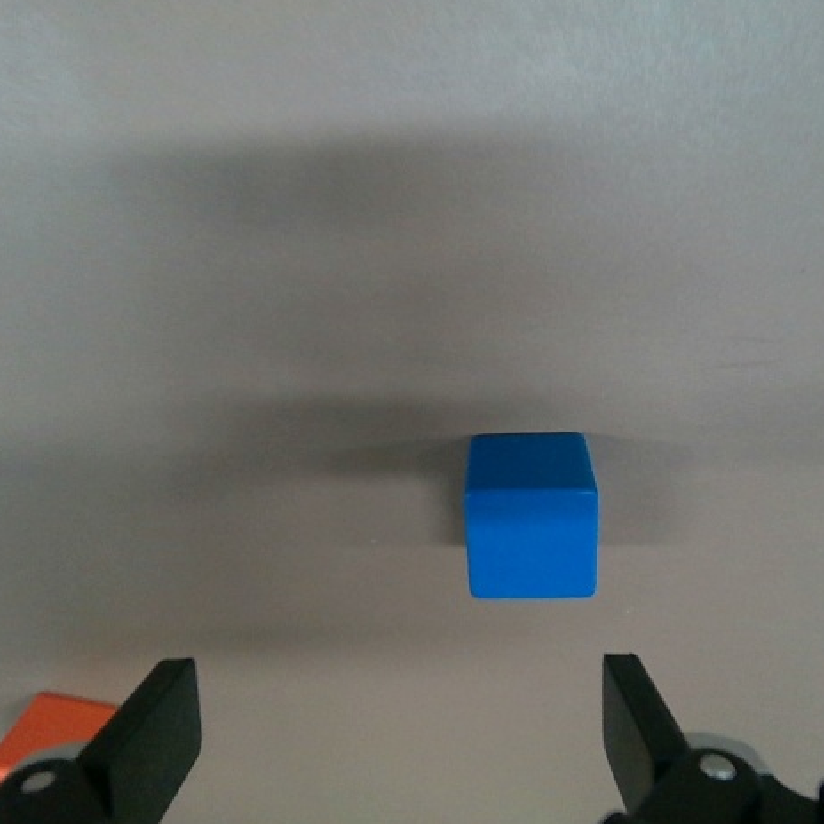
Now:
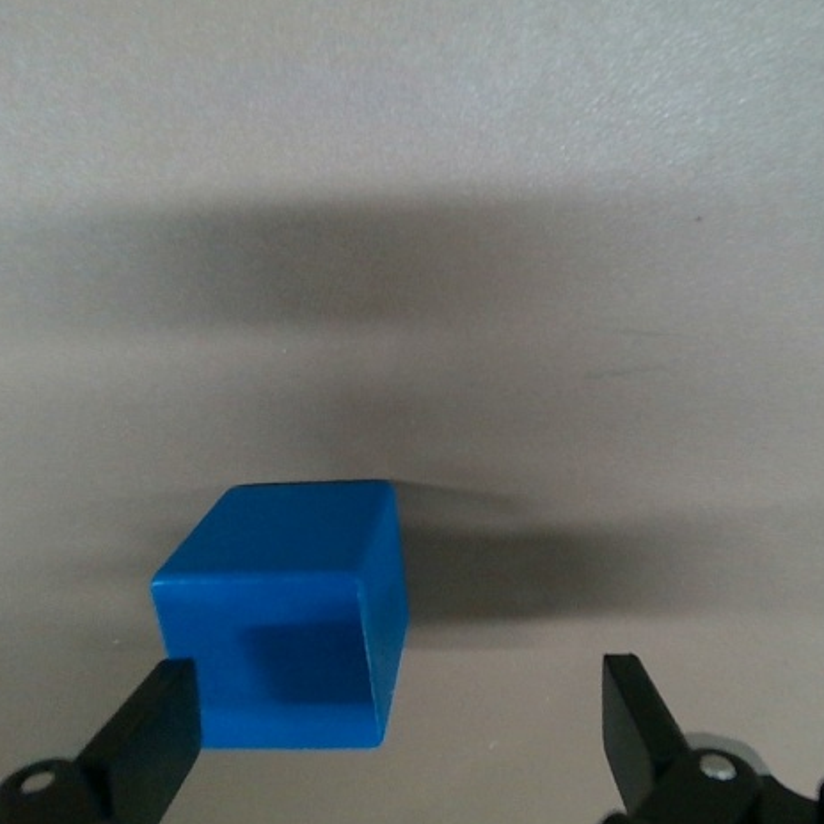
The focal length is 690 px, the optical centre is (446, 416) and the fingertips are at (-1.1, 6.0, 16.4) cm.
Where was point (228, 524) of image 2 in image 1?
[492, 460]
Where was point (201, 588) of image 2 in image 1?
[495, 498]
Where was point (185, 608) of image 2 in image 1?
[486, 509]
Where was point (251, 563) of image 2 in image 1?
[523, 483]
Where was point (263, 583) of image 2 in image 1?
[536, 494]
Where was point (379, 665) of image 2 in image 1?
[596, 547]
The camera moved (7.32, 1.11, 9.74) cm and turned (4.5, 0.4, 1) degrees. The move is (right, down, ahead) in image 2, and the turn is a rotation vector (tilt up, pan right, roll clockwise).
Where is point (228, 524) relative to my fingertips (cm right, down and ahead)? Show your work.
Same point in image 1: (492, 460)
Lens distortion: small
Without the rotation = (492, 460) rotated by (-4.5, -0.4, -1) degrees = (489, 514)
Parallax in x = 489 - 228 = 261 px
Pixels from centre = 489 - 446 = 43 px
Depth = (focal length * move right - pixels from centre * move ahead) / parallax = (690 * 7.32 - 43 * 9.74) / 261 = (5050.8 - 418.82) / 261 = 4631.98 / 261 = 17.7 cm
Right of the camera = (x - centre x) * depth / focal length = (228 - 446) * 17.7 / 690 = -5.6 cm
Down from the camera = (y - centre y) * depth / focal length = (524 - 416) * 17.7 / 690 = 2.8 cm
Offset = (right, down, depth) - fingertips = (-5.6, 2.8, 17.7) - (-1.1, 6.0, 16.4) = (-4.5, -3.2, 1.3) cm
Between the fingers? no
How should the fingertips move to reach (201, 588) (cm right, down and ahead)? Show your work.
Same point in image 1: (495, 498)
Lens distortion: small
Without the rotation = (495, 498) rotated by (-4.5, -0.4, -1) degrees = (493, 553)
Parallax in x = 493 - 201 = 292 px
Pixels from centre = 493 - 446 = 47 px
Depth = (focal length * move right - pixels from centre * move ahead) / parallax = (690 * 7.32 - 47 * 9.74) / 292 = (5050.8 - 457.78) / 292 = 4593.02 / 292 = 15.7 cm
Right of the camera = (x - centre x) * depth / focal length = (201 - 446) * 15.7 / 690 = -5.6 cm
Down from the camera = (y - centre y) * depth / focal length = (588 - 416) * 15.7 / 690 = 3.9 cm
Offset = (right, down, depth) - fingertips = (-5.6, 3.9, 15.7) - (-1.1, 6.0, 16.4) = (-4.5, -2.1, -0.7) cm
Between the fingers? no
